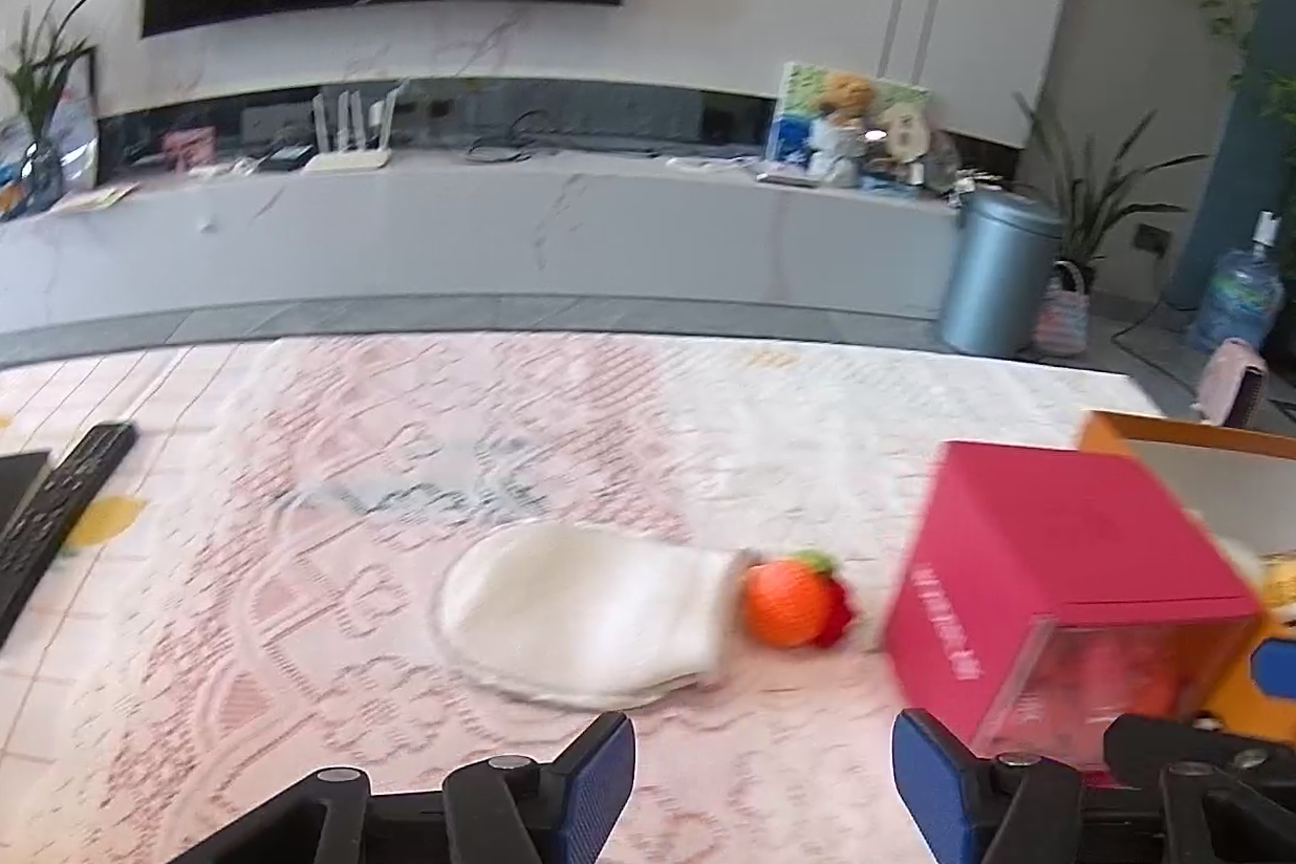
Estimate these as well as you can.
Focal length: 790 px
Question: In pixel coordinates, is x of the white fabric pouch minus x of the orange plush fruit located at 795,601 positive or negative?
Answer: negative

Question: Would tapping the red box located at 1052,564 from the right move it closer to the middle of the image?
Answer: yes

Question: If the white fabric pouch is tapped gently on its right side as the camera sees it, so it shifts a bit, are the orange plush fruit located at 795,601 and the white fabric pouch closer together or further apart afterwards?
Answer: further apart

